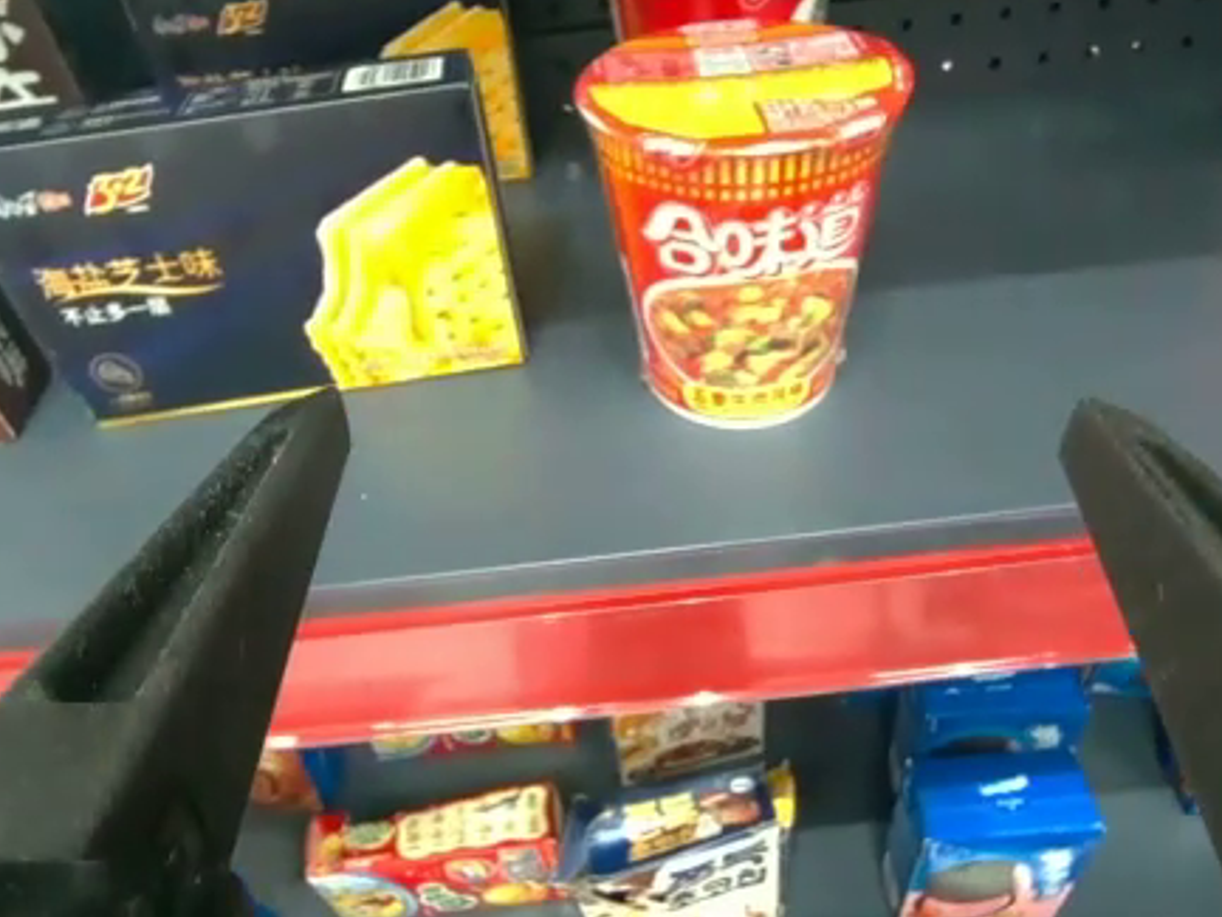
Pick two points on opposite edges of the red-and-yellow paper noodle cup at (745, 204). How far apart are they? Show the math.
Actual size ≈ 12.2 cm
Opposite edges: (745, 32), (745, 424)
Size in pixels = 424 - 32 = 392 px
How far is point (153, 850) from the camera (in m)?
0.072
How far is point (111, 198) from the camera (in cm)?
28.2
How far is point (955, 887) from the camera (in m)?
0.536
